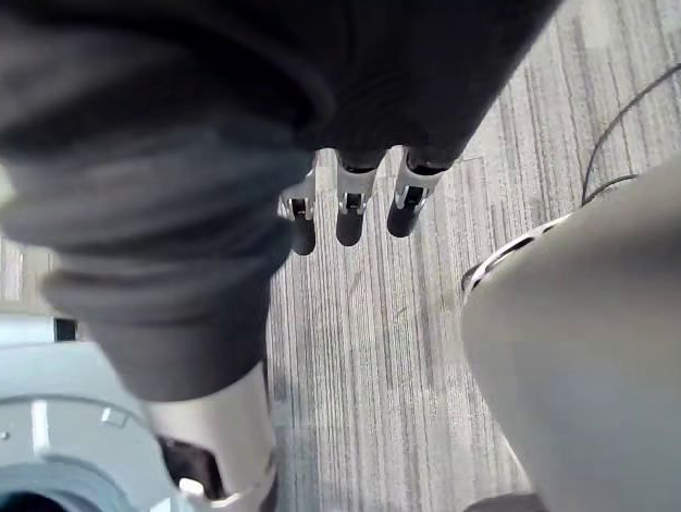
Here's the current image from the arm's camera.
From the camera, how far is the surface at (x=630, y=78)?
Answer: 51.9 cm
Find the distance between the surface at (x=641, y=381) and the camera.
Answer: 8.5 cm
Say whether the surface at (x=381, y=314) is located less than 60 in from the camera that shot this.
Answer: yep
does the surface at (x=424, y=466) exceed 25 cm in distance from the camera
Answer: yep
